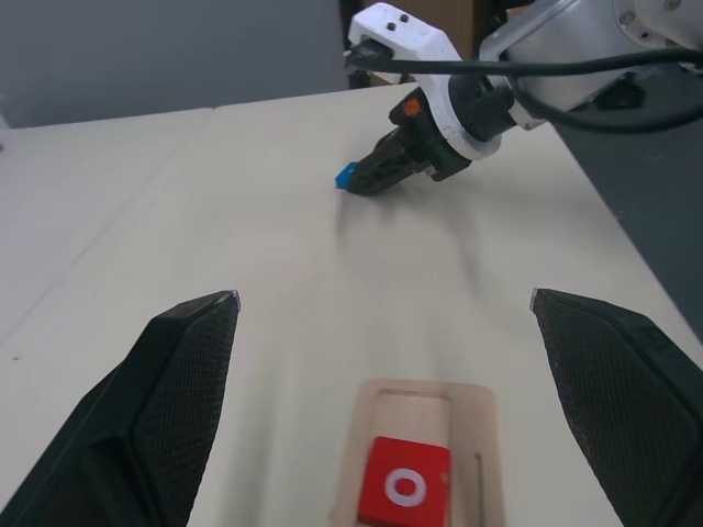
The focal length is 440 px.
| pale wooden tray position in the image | (424, 408) |
